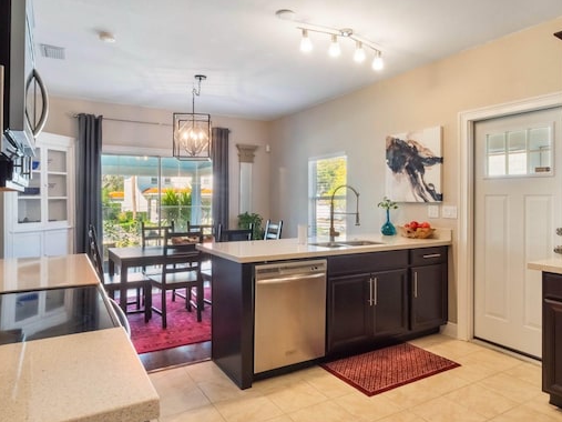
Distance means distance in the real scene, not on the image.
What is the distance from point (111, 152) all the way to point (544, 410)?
567cm

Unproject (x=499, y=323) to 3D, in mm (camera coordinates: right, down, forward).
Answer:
(1936, 992, 3492)

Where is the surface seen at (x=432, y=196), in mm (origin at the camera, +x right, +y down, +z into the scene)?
(1521, -153, 3898)

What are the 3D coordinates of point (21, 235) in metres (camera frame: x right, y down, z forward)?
(-3.12, 0.29, 4.84)

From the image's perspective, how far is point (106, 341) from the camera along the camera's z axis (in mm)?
1198

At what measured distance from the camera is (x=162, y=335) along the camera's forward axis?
3863 mm

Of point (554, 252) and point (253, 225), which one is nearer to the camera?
point (554, 252)

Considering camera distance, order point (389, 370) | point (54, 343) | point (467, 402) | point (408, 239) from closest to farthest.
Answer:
point (54, 343), point (467, 402), point (389, 370), point (408, 239)

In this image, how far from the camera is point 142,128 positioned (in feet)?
19.5

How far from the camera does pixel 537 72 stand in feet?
9.99

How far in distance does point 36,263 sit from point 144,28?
1.97 m

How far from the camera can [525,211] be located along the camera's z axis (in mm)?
3274

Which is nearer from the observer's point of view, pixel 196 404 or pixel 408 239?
pixel 196 404

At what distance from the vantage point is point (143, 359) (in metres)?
3.34

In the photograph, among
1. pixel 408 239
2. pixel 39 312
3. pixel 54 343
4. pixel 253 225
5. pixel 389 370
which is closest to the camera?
pixel 54 343

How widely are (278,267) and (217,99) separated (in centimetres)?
342

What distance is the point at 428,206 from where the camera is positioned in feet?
13.1

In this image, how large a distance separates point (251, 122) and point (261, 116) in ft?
0.97

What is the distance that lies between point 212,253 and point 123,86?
2.92 m

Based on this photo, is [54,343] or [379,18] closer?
[54,343]

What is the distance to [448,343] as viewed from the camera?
3622 mm

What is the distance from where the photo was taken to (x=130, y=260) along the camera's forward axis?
4.05 meters

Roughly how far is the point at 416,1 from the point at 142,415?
9.61 ft
